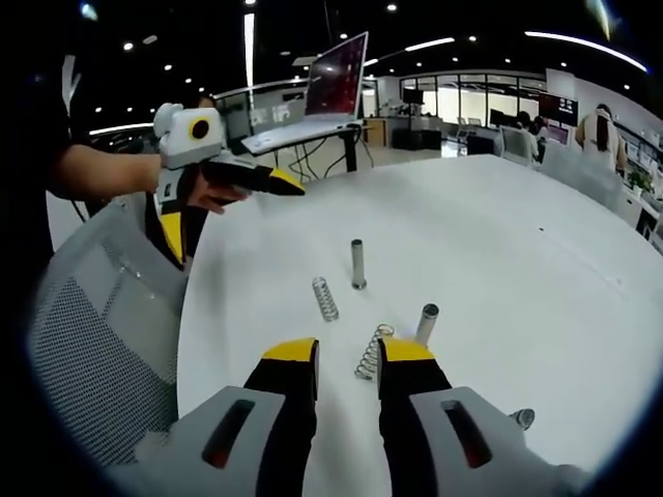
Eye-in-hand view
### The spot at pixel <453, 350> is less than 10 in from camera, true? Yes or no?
Yes

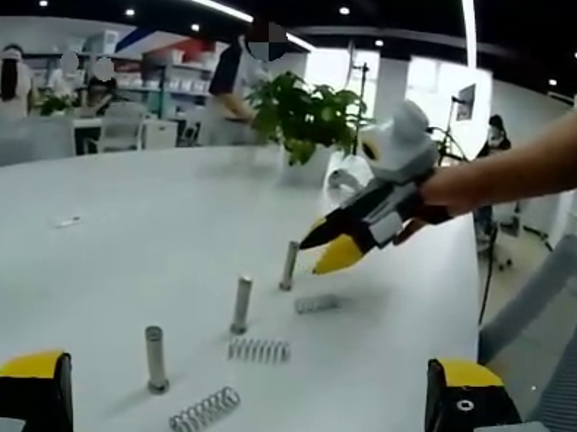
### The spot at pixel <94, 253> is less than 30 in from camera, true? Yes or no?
Yes

